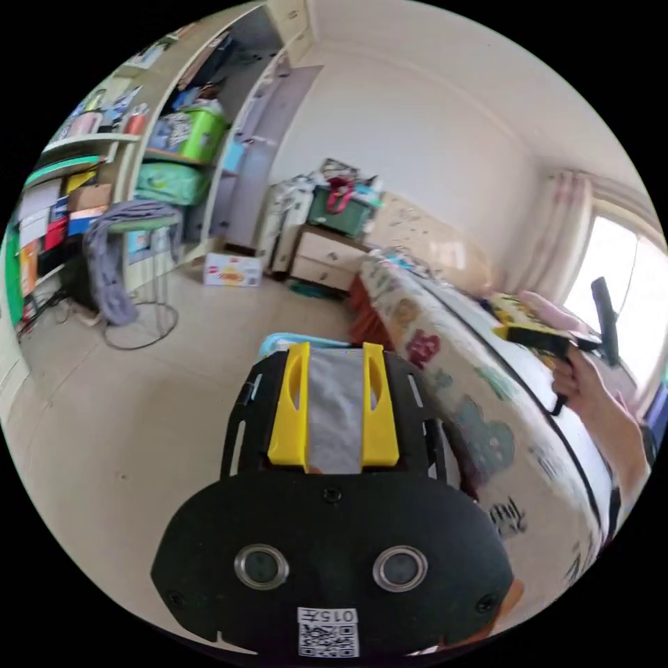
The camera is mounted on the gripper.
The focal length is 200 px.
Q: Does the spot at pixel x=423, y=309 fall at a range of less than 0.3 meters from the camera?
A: No.
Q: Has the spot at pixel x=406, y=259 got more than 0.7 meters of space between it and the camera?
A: Yes.
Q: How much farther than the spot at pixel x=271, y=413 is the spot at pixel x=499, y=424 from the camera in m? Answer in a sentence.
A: The spot at pixel x=499, y=424 is 0.17 meters farther back.
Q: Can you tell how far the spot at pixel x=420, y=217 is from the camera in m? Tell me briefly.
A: Approximately 1.73 meters.
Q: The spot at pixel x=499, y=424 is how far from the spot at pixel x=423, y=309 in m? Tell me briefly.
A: Best guess: 0.46 meters.
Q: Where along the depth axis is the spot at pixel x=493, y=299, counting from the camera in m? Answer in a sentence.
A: It's roughly 1.65 meters from the lens.
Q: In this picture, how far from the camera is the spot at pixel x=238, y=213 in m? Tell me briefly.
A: 1.67 meters from the camera.
